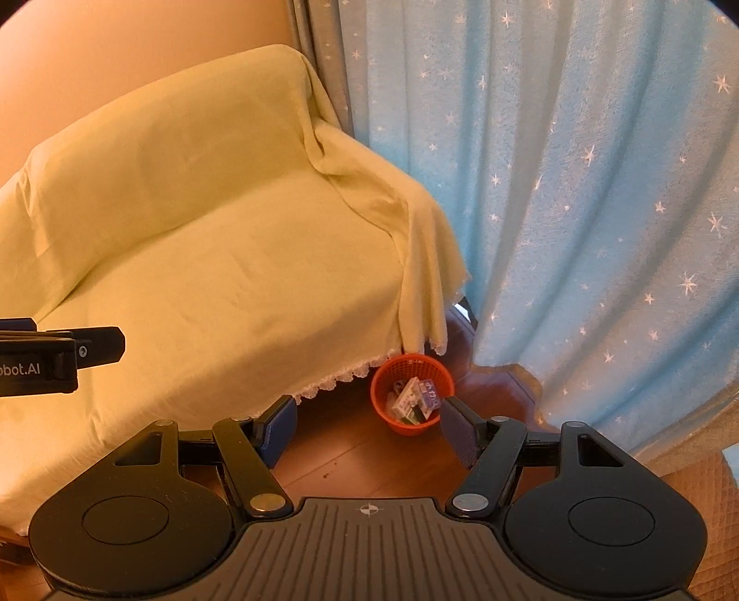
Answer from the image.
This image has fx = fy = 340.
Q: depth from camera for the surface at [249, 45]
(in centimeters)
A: 75.9 cm
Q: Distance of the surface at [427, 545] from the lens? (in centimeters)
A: 4.4 cm
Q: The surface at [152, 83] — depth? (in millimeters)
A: 625 mm
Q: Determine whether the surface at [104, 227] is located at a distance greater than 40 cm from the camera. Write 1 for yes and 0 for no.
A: 1
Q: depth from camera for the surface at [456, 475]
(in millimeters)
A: 868 mm
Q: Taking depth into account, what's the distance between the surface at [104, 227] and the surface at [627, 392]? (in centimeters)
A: 143.6 cm
